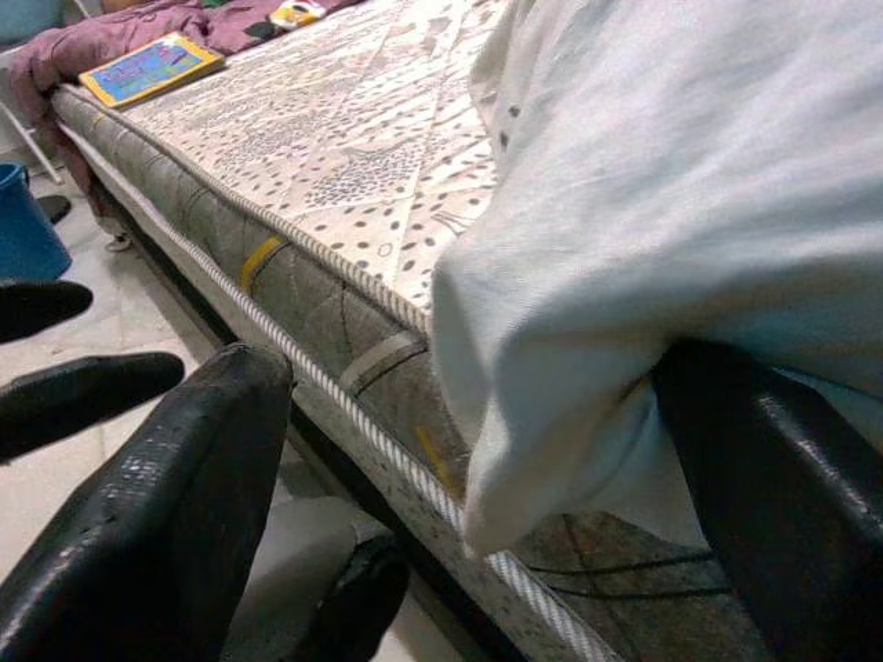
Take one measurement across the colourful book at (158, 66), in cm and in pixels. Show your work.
True size ≈ 17.8 cm
Edge pixels: (94, 94), (204, 47)
Apparent size = √((204 - 94)² + (94 - 47)²) = 120 px
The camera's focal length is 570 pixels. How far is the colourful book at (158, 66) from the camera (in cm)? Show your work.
Depth = focal length × true size / apparent size = 570 × 17.8 / 120 = 84.5 cm
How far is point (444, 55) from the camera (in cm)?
57.3
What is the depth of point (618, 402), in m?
0.095
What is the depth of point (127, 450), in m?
0.064
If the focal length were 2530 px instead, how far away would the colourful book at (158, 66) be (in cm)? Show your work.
Depth = focal length × true size / apparent size = 2530 × 17.8 / 120 = 375.3 cm
